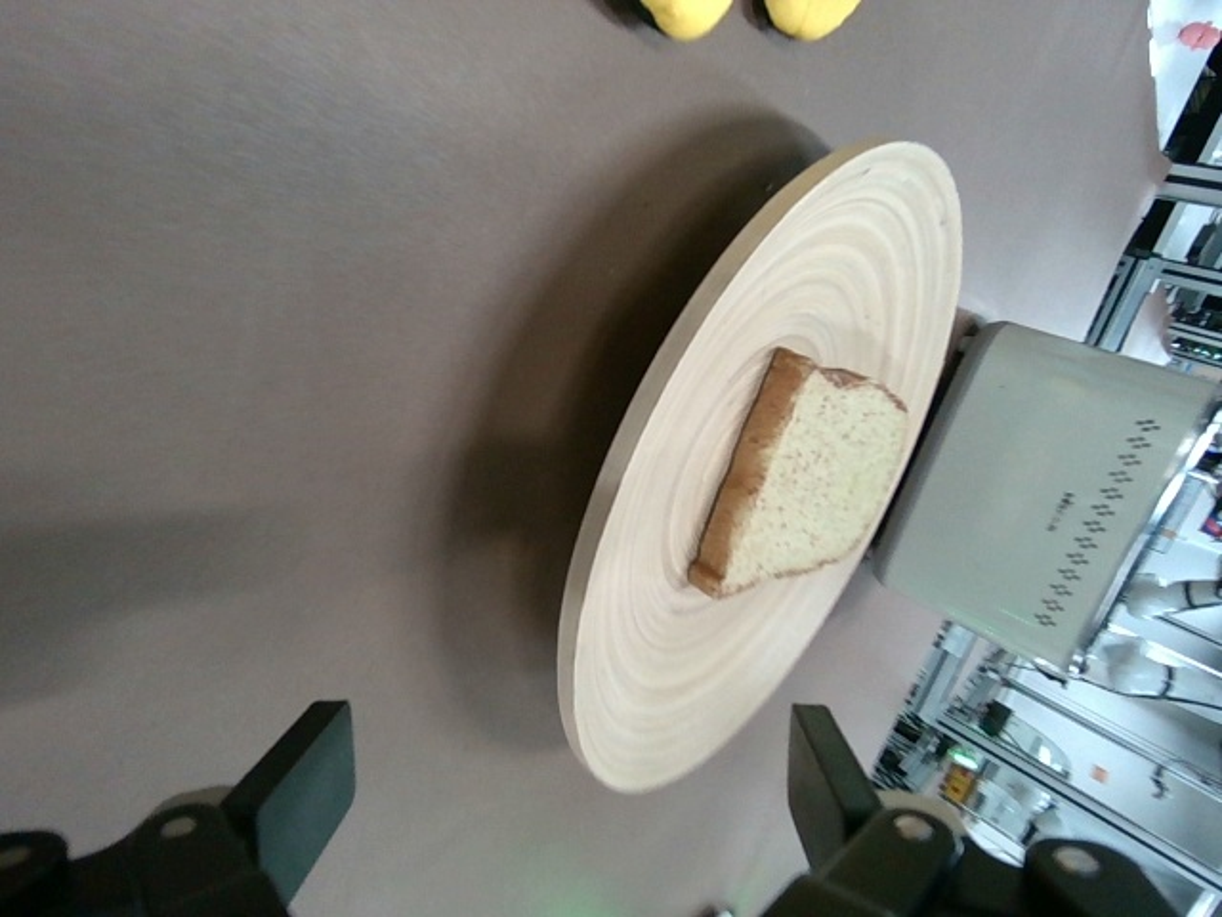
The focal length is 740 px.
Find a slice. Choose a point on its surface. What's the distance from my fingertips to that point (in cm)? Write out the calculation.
Where the fingertips would meet: pixel (570, 746), depth ≈ 16.4 cm
Slice: pixel (816, 457), depth ≈ 34.0 cm
Forward = object depth − fingertip depth = 34.0 − 16.4 = 17.6 cm
Right of the fingertips ≈ 10.2 cm
Down from the fingertips ≈ -6.6 cm
Total distance = √(forward² + right² + down²) = √(17.6² + 10.2² + (-6.6)²) = 21.4 cm
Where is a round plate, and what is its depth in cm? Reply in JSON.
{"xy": [842, 272], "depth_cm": 31.6}
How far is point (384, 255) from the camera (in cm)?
17.5
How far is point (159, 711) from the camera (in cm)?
17.7
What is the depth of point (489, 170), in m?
0.188
